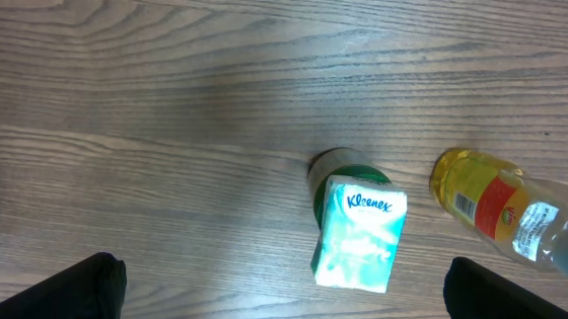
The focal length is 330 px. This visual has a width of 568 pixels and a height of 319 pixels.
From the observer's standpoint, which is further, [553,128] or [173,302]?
[173,302]

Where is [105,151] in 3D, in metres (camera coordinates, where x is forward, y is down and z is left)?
(0.318, -0.008, 0.173)

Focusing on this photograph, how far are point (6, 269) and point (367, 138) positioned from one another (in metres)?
0.406

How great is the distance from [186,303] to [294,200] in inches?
6.71

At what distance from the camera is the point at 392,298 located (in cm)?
36.5

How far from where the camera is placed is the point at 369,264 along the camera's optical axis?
226 millimetres

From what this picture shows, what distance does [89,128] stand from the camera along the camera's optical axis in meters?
0.312

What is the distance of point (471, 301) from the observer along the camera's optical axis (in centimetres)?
8.4

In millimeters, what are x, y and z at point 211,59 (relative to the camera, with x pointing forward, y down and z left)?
(297, -91, 66)

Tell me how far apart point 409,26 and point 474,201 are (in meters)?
0.159

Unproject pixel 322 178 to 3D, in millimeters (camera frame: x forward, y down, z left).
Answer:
(270, 16, -31)

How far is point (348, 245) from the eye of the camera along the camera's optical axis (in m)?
0.223

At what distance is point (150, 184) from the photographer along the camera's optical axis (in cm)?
32.7

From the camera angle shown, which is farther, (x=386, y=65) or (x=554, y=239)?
(x=386, y=65)

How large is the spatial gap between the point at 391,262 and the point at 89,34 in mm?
315

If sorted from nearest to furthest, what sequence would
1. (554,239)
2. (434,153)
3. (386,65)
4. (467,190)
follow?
(554,239), (467,190), (386,65), (434,153)

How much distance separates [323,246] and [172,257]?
195 mm

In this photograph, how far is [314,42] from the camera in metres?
0.295

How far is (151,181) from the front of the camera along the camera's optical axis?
326 millimetres

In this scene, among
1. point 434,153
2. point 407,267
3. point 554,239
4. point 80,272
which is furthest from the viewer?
point 407,267

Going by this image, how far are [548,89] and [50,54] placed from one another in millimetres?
462

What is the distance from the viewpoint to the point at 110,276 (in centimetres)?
9.3

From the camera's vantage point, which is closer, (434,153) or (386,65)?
(386,65)
